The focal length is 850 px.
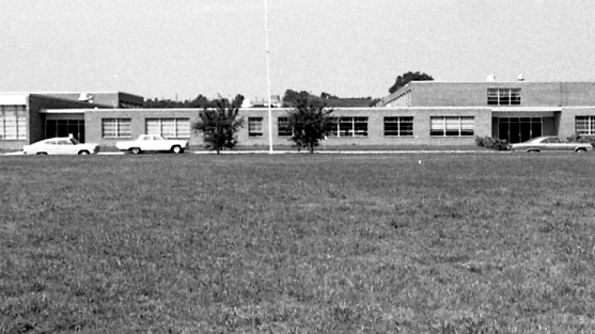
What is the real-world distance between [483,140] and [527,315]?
62183 mm

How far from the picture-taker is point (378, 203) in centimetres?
1675

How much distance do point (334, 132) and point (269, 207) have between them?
60.6 metres

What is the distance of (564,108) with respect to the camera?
79316 mm

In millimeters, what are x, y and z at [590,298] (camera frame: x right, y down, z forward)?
(3196, 1433, 9314)

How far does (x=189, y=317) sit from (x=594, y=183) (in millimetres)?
14974

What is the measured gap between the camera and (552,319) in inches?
334

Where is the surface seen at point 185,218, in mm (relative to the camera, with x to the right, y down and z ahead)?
(-1966, 897, 14856)

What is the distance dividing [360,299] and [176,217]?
21.1 feet

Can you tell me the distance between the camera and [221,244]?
12.3m

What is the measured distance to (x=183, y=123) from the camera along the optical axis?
7698 centimetres

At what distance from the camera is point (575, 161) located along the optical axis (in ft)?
114

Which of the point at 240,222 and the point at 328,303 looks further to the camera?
the point at 240,222

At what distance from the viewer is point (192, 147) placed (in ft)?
240

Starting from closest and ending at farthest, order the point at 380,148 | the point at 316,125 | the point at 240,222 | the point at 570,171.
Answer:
the point at 240,222 < the point at 570,171 < the point at 316,125 < the point at 380,148

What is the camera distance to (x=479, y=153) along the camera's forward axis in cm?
5482

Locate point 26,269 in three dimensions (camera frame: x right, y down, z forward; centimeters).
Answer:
(-339, 128, 1061)

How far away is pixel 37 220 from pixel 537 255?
832 centimetres

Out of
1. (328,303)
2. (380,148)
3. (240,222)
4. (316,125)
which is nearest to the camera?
(328,303)

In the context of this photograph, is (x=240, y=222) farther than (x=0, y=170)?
No

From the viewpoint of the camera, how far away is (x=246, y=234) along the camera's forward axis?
13.1 meters

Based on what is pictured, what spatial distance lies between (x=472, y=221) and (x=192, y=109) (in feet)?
214

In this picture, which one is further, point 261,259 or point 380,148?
point 380,148
